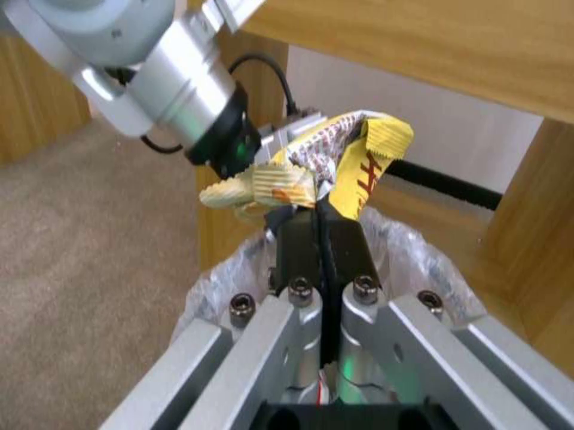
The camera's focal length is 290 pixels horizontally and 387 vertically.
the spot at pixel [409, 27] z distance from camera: 23.5 centimetres
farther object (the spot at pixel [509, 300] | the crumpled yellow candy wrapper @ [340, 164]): the spot at pixel [509, 300]
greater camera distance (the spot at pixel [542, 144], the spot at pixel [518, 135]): the spot at pixel [518, 135]
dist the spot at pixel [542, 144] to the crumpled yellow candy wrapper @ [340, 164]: 64.7 centimetres
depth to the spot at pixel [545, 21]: 21.0 centimetres
